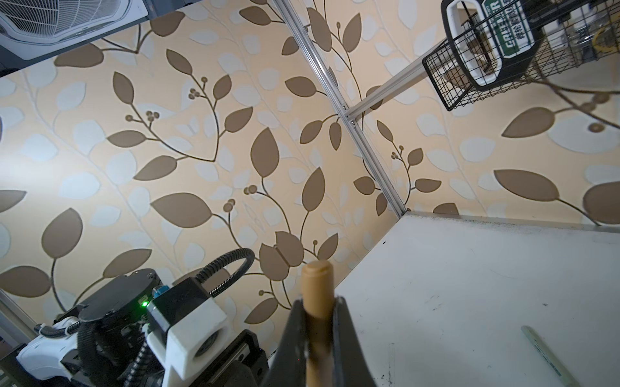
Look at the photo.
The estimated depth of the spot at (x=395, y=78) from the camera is 22 in.
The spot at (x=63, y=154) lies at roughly 22 in from the camera.
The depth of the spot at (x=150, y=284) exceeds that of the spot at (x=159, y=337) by 3 in.
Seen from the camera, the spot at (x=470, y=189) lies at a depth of 23 in.
